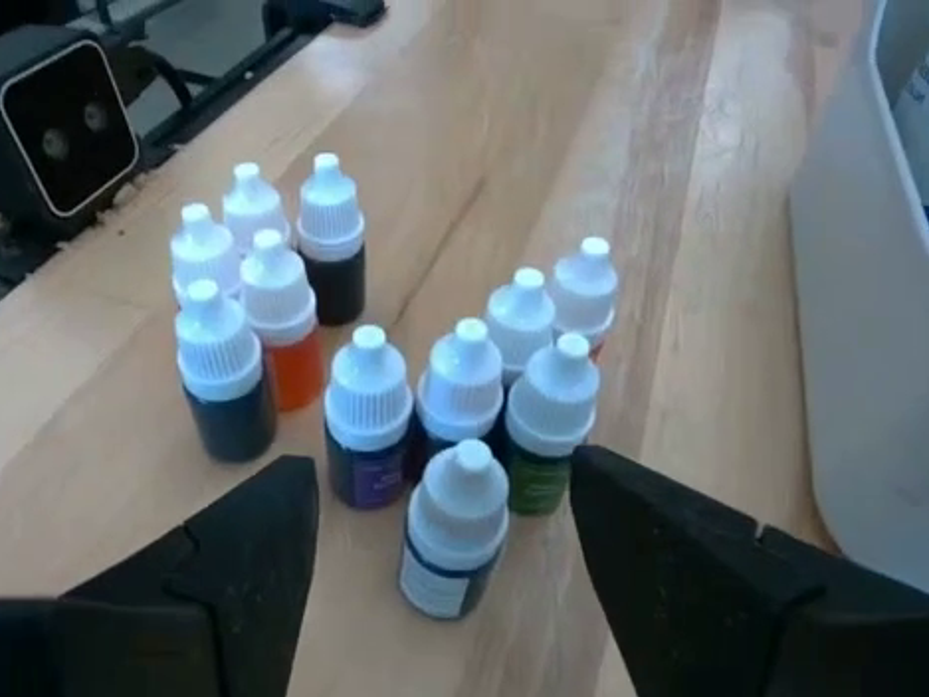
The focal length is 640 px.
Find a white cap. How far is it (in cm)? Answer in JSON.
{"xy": [367, 395], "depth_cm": 11.9}
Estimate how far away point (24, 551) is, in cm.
13.8
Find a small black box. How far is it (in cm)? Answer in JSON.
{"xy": [22, 98], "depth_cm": 17.7}
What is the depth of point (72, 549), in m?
0.139
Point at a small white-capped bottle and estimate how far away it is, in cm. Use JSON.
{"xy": [458, 517], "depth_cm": 10.4}
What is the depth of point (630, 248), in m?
0.212
